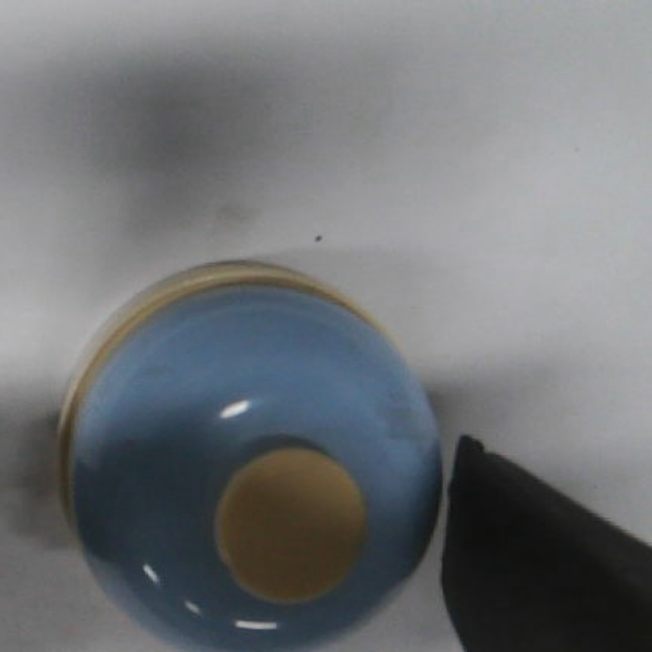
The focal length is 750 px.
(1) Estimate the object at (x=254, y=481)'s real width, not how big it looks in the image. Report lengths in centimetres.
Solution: 5.5
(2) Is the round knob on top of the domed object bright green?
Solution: No, the round knob on top of the domed object is tan.
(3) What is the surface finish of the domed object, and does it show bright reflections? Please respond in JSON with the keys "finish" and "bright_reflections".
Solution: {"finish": "glossy", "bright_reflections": true}
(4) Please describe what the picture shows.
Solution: The picture shows a glossy blue domed object with a round tan top and a tan rim, resting on a pale surface beside a dark gripper finger.
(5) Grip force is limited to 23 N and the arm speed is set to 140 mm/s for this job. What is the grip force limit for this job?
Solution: The grip force limit for this job is 23 N.
